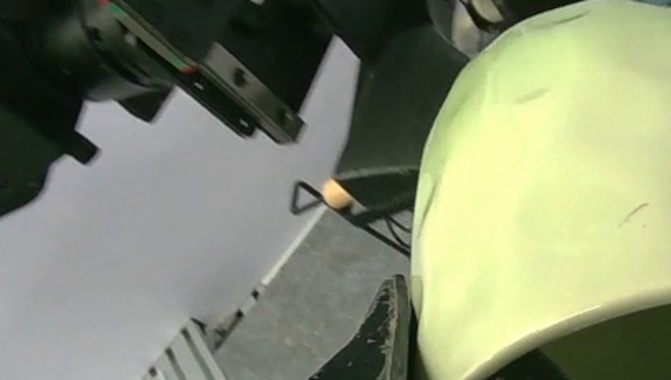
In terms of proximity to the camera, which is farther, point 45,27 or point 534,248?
point 45,27

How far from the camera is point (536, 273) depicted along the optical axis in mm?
94

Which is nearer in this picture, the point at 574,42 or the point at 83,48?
the point at 574,42

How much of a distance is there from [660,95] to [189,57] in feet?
0.466

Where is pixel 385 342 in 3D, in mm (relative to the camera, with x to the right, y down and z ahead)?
(8, 22, 104)

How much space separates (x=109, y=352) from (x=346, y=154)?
69.9 centimetres

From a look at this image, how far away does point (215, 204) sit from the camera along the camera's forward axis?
0.859m

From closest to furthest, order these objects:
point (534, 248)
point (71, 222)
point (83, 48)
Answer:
point (534, 248) < point (83, 48) < point (71, 222)

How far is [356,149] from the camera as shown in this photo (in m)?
0.244

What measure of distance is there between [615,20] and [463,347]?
0.072 m

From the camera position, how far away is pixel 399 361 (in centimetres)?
9.8

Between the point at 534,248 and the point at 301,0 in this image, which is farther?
the point at 301,0

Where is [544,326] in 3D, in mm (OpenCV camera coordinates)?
(27, 17, 88)

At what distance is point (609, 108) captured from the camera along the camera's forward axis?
10.9 centimetres

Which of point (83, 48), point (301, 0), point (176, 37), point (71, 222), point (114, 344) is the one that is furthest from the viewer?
point (114, 344)

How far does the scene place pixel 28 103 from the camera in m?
0.305

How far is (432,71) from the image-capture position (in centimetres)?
23.9

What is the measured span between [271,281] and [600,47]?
0.715 m

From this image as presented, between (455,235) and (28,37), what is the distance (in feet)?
0.781

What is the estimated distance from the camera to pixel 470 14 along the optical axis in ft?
2.404

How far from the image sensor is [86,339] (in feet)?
2.779

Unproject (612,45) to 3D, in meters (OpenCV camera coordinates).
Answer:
(0.049, -0.026, 0.122)

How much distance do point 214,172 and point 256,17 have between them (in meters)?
0.608
